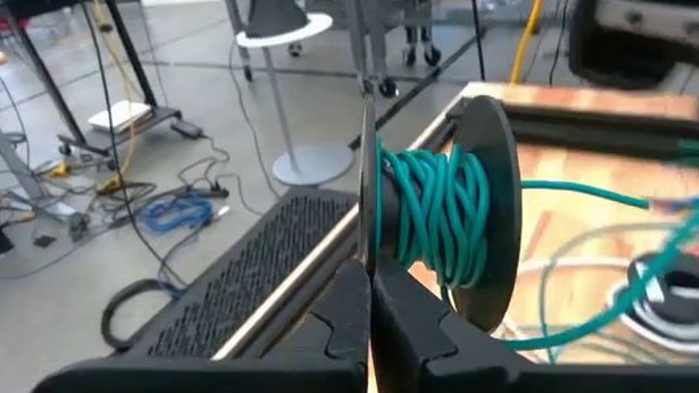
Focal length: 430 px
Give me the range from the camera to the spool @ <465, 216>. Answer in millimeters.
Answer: Approx. 122 millimeters
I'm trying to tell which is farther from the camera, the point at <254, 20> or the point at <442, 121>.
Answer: The point at <254, 20>
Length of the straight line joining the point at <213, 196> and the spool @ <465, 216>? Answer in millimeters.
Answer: Approx. 1946 millimeters
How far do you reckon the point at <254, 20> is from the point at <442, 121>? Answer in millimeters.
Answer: Approx. 1306 millimeters
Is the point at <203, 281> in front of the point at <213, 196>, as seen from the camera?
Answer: Yes
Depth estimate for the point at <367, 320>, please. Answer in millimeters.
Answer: Approx. 72 millimeters
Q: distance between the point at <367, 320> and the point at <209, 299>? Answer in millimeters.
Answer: Approx. 627 millimeters
